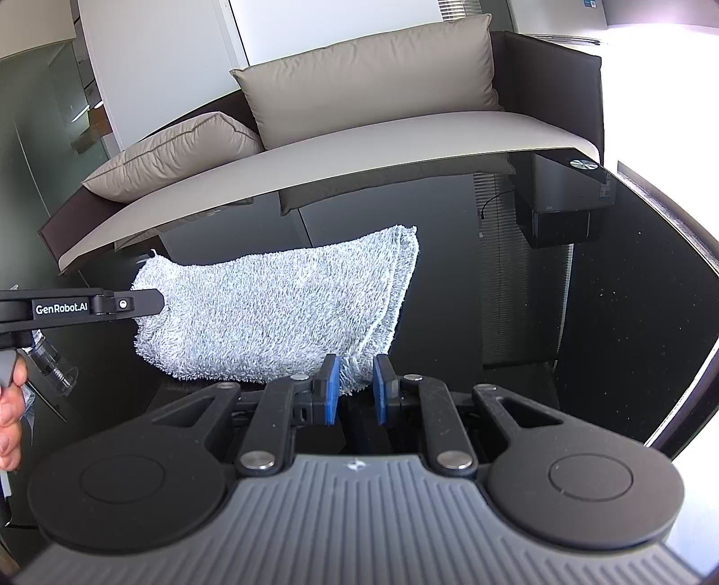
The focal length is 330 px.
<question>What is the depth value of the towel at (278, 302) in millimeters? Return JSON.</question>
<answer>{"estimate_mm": 237}</answer>
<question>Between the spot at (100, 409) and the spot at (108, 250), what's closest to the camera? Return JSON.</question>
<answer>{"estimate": "spot at (100, 409)"}</answer>
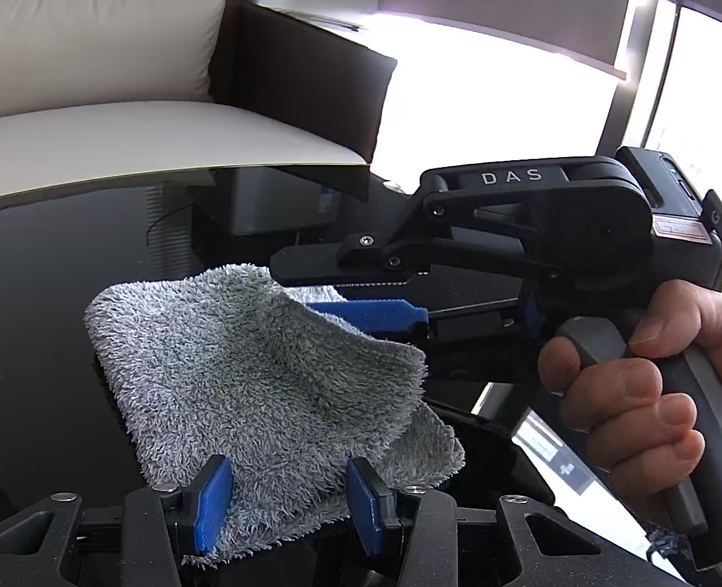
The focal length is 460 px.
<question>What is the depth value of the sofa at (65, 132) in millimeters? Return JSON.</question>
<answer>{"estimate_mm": 668}</answer>
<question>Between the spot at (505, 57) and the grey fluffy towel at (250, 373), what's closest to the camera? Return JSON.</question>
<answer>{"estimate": "grey fluffy towel at (250, 373)"}</answer>
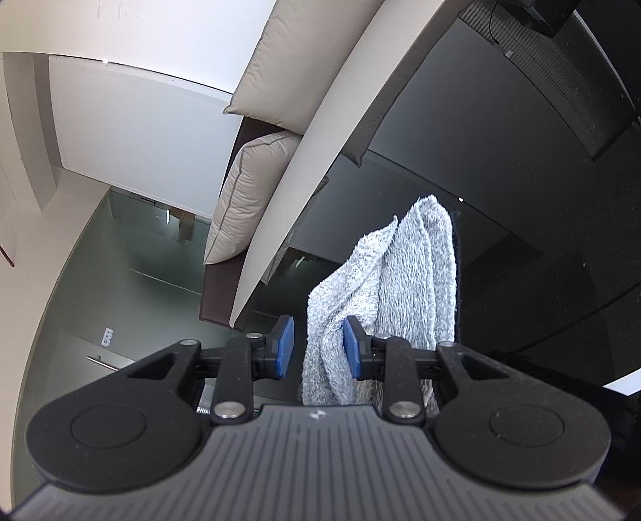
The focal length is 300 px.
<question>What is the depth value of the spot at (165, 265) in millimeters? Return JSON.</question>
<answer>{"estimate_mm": 3328}</answer>
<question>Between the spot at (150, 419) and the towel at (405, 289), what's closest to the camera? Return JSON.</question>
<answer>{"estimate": "spot at (150, 419)"}</answer>
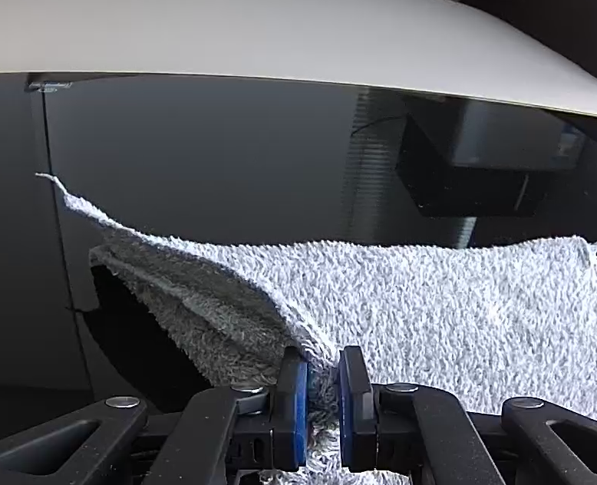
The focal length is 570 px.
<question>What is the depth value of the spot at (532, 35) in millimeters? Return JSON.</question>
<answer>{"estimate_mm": 1038}</answer>
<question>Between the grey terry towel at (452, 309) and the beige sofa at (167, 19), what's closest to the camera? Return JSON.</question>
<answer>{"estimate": "grey terry towel"}</answer>
